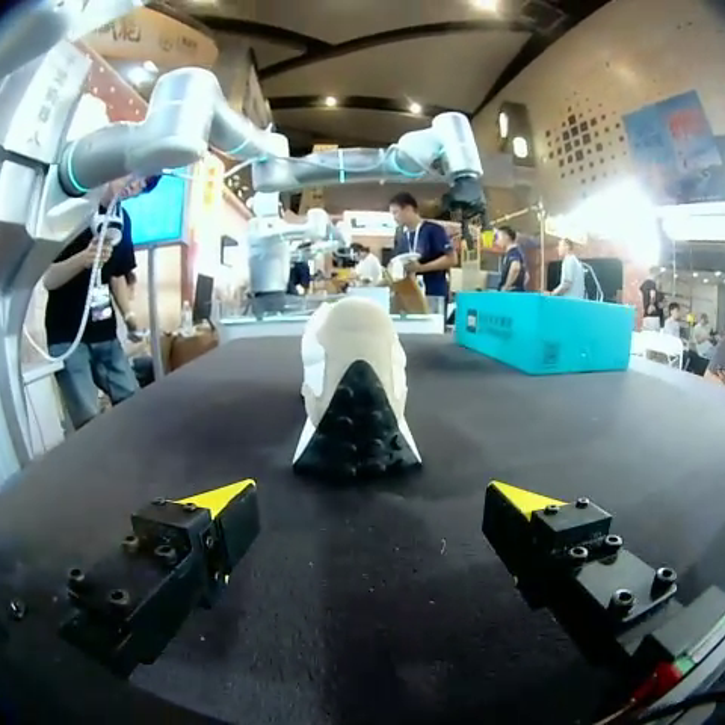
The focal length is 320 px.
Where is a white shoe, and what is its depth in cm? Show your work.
Position in the image: (355, 437)
Endpoints: (357, 298), (357, 476)
Apparent size = 476 − 298 = 178 px
True size ≈ 11.7 cm
Distance from the camera = focal length × true size / apparent size = 320 × 11.7 / 178 = 21.0 cm
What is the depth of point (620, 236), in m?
3.58
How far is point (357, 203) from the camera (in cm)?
616.8
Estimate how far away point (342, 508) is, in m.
0.18
